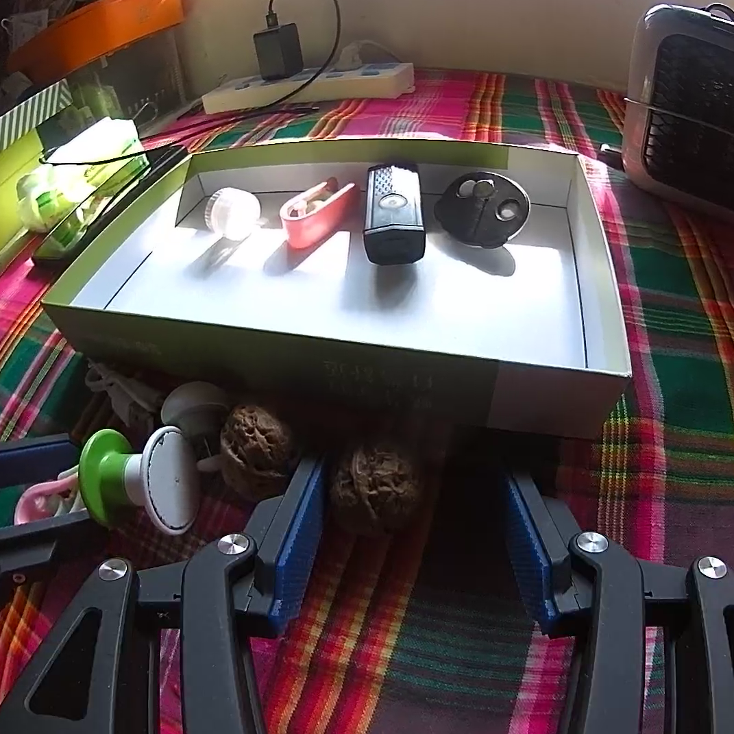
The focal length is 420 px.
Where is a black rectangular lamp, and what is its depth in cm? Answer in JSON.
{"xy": [392, 216], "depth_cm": 17.9}
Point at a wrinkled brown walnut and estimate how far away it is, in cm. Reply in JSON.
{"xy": [377, 486], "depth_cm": 10.5}
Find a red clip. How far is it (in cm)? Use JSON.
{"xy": [319, 216], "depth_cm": 19.9}
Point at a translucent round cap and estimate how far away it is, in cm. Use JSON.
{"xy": [233, 212], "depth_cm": 20.2}
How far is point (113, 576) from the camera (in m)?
0.060
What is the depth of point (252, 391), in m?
0.150
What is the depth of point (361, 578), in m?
0.109
